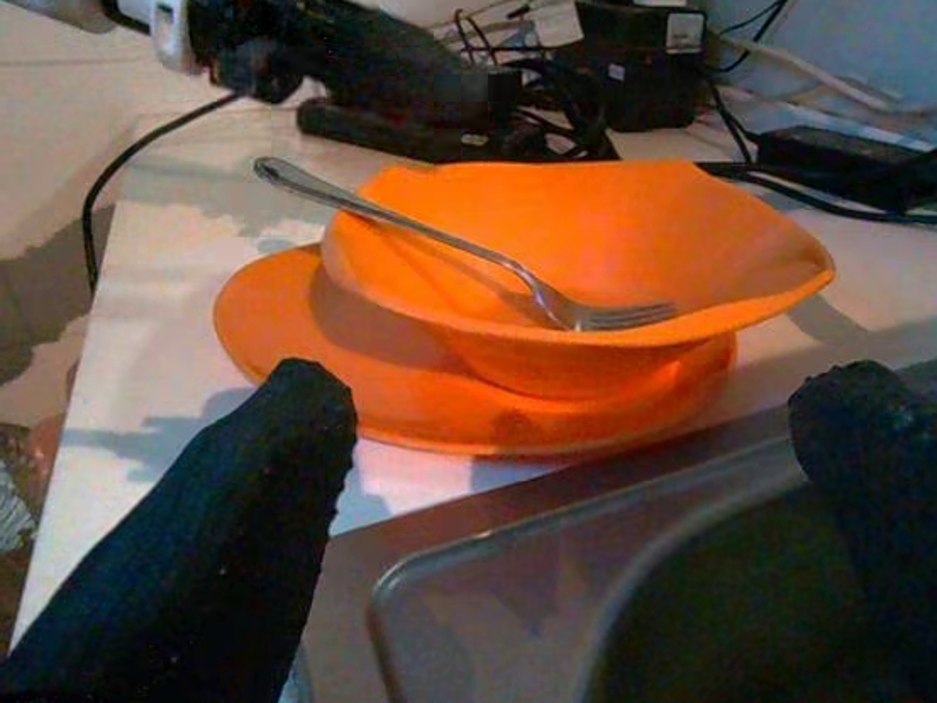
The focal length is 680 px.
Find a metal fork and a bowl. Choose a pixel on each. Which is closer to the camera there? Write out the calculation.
Metal fork: pixel (573, 315), depth ≈ 29.5 cm
Bowl: pixel (612, 231), depth ≈ 33.5 cm
Comparison: 29.5 < 33.5
Answer: metal fork
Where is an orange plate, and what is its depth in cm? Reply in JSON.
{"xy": [280, 310], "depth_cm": 30.9}
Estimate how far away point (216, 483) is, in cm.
6.8
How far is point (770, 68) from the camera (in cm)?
62.5
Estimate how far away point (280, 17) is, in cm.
25.9
